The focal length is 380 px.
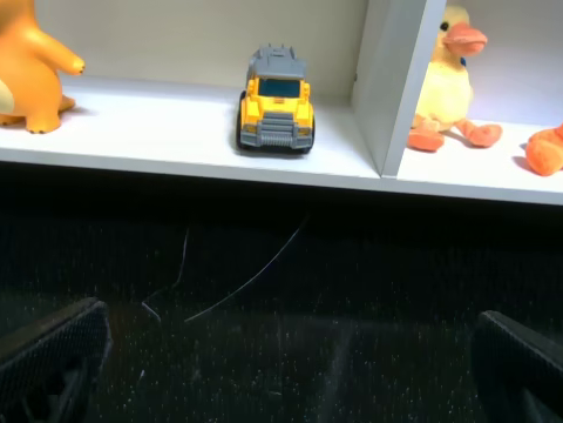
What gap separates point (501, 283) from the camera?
0.345 m

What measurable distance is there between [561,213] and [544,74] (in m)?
0.163

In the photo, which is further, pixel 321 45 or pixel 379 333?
pixel 321 45

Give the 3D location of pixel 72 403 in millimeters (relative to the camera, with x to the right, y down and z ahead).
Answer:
(-48, 44, 85)

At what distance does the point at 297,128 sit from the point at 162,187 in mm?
210

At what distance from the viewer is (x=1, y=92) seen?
10.96 inches

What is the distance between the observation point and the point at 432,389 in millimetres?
251

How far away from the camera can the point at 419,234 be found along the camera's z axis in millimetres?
399

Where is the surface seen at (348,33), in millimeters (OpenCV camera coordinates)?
(73, -192, 413)

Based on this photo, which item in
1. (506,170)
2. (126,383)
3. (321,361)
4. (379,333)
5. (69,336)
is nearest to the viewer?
(69,336)

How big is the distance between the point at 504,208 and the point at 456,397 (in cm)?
28.2

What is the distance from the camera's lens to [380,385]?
0.821 feet

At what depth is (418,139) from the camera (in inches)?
13.44

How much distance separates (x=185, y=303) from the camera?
0.960ft

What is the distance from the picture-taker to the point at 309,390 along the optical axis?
0.243 metres

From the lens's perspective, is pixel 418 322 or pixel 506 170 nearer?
pixel 418 322

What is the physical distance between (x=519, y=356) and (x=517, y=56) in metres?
0.412

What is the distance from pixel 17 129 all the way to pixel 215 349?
246 mm

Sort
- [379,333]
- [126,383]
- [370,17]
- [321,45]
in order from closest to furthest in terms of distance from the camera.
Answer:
1. [126,383]
2. [379,333]
3. [370,17]
4. [321,45]

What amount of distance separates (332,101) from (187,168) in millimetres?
214

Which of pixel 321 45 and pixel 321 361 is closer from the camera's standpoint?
pixel 321 361

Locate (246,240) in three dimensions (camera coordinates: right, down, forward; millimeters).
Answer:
(-34, 28, 365)

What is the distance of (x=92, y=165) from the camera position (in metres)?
0.291
